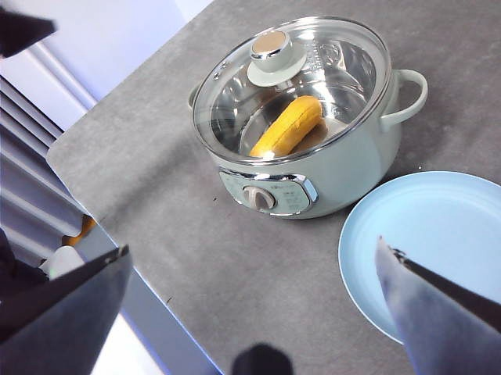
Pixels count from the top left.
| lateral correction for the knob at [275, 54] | Right |
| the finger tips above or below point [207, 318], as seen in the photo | Above |
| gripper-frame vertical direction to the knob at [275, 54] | Up |
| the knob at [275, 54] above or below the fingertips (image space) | Above |
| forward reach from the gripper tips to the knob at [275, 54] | 0.29 m |
